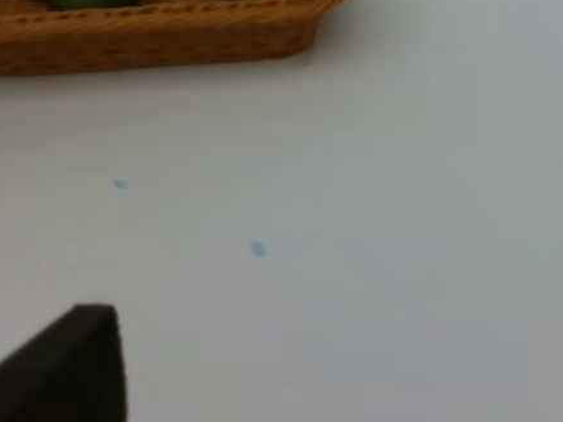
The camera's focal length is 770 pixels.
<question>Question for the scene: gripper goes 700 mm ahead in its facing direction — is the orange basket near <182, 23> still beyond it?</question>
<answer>nope</answer>
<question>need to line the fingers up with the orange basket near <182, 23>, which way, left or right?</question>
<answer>Left for the orange basket near <182, 23>.</answer>
